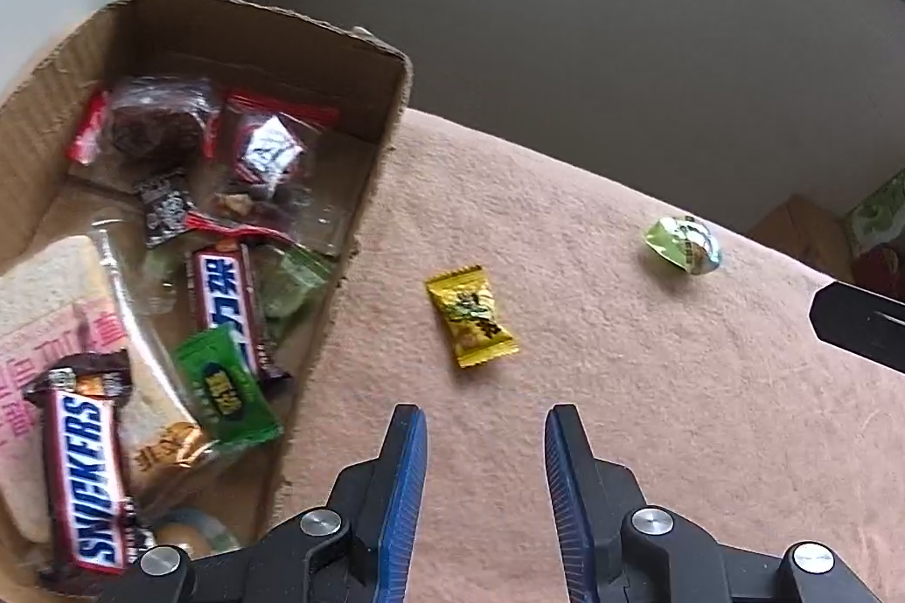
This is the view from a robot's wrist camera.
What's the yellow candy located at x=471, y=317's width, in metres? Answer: roughly 0.026 m
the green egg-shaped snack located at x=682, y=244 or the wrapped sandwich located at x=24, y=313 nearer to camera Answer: Closer: the wrapped sandwich
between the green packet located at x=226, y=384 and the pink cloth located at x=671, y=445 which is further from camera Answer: The farther one is the pink cloth.
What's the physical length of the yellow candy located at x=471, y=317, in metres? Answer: close to 0.047 m
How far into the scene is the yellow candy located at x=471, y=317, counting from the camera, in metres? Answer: The depth is 0.244 m.
